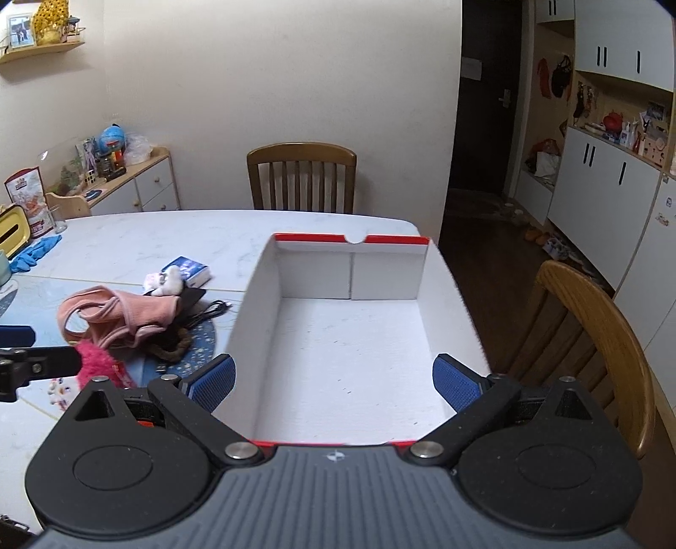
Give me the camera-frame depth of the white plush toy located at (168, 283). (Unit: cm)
40.8

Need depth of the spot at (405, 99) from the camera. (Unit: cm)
108.0

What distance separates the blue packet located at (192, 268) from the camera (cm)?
46.7

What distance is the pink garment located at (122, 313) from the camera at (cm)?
31.2

